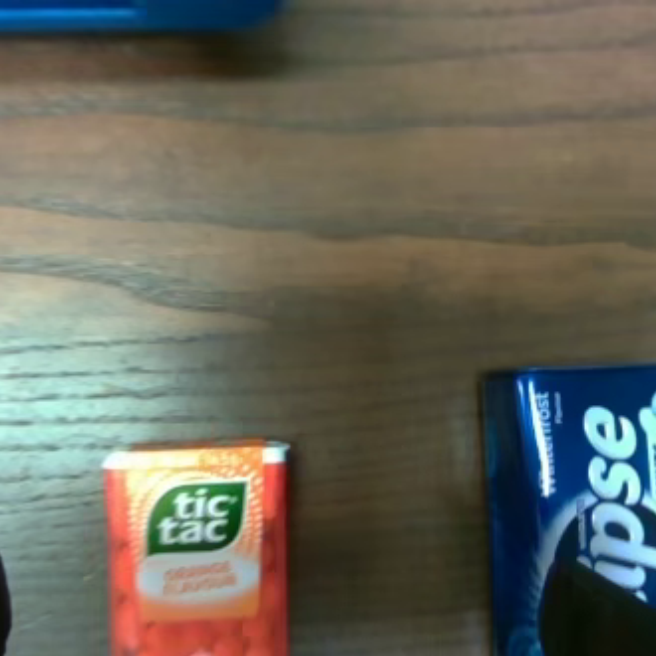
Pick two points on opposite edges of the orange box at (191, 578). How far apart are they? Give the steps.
Actual size ≈ 3.5 cm
Opposite edges: (110, 578), (285, 578)
Size in pixels = 285 - 110 = 175 px
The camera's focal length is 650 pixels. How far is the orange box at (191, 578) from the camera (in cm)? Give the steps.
Depth = focal length · actual size / size in pixels = 650 · 3.5 / 175 = 13.0 cm
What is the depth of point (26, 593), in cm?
14.4
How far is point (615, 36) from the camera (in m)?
0.160
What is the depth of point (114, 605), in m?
0.131
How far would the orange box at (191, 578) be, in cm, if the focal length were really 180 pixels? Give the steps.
Depth = focal length · actual size / size in pixels = 180 · 3.5 / 175 = 3.6 cm
